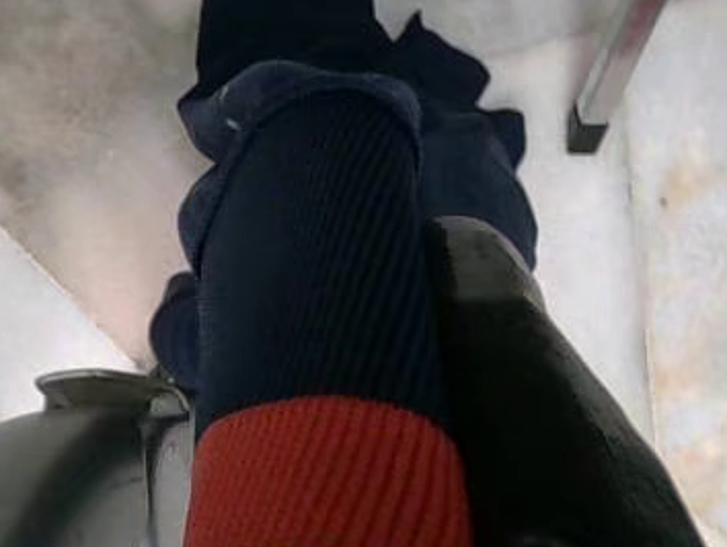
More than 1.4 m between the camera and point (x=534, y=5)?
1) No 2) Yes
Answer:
1
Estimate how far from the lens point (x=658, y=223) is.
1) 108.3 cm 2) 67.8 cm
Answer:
2
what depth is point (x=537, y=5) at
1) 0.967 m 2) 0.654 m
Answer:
2
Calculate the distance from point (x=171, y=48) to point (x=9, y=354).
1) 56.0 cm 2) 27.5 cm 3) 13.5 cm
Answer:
2
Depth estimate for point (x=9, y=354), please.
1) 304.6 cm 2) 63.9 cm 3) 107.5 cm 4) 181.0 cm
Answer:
2
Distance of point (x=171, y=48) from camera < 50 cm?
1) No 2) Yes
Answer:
1
